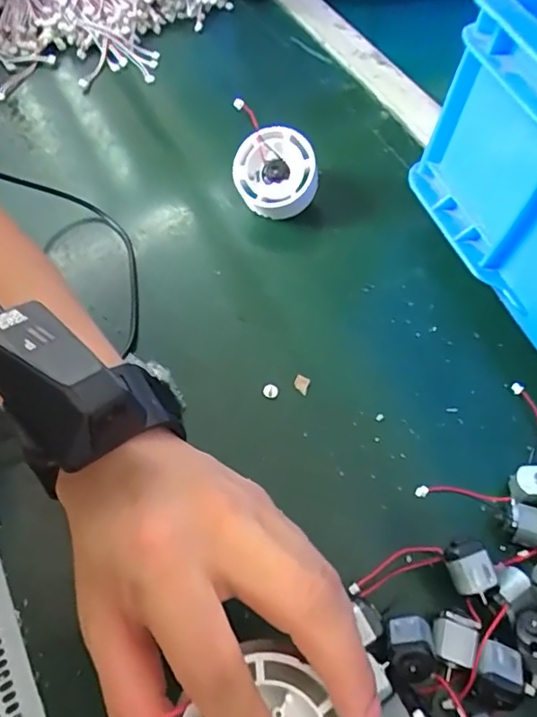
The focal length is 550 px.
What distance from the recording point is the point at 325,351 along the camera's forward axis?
0.326m

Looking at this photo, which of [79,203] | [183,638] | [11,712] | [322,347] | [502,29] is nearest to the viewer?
[183,638]

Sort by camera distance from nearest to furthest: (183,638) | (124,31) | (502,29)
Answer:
(183,638)
(502,29)
(124,31)

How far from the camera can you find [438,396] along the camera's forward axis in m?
0.314

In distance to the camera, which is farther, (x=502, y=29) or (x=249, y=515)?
(x=502, y=29)

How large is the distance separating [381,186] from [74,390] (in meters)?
0.301

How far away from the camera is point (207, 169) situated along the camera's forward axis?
411 mm

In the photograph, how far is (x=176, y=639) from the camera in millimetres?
149

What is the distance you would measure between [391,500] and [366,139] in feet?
0.941

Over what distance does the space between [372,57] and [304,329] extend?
29.4cm

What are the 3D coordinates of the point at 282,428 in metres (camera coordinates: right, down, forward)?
(0.008, 0.039, 0.304)

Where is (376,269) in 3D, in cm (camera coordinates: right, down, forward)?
(7.2, -5.9, 36.2)

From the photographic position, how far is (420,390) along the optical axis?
31.6cm

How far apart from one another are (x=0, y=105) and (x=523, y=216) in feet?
1.293

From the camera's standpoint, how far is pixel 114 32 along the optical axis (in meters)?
0.471

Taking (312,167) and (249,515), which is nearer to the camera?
(249,515)

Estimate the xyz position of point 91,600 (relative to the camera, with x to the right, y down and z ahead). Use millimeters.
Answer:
(-58, 79, 178)

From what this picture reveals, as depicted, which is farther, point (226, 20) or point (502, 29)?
point (226, 20)

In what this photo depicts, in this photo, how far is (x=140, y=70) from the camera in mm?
463

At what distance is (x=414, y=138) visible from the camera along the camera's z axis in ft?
1.390

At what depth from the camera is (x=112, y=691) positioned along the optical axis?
17.0cm

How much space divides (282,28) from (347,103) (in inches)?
4.90

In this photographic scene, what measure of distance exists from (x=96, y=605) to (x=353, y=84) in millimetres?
442
